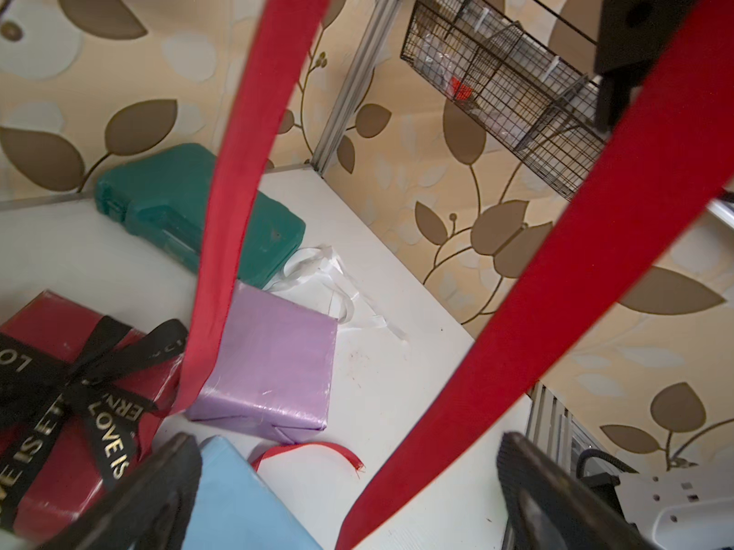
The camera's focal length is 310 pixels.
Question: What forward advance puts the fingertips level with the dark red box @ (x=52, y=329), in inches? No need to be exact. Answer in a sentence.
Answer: The remaining forward travel before the fingers are even with the dark red box @ (x=52, y=329) is 6 in.

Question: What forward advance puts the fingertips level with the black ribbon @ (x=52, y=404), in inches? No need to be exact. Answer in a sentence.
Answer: The remaining forward travel before the fingers are even with the black ribbon @ (x=52, y=404) is 4 in.

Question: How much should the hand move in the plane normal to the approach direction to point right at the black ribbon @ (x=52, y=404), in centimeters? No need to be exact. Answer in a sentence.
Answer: To center the black ribbon @ (x=52, y=404) on the tool axis, the gripper moves 21 cm to the left and 9 cm down.

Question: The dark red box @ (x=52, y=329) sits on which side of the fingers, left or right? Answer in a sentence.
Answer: The lateral correction needed for the dark red box @ (x=52, y=329) is to the left.

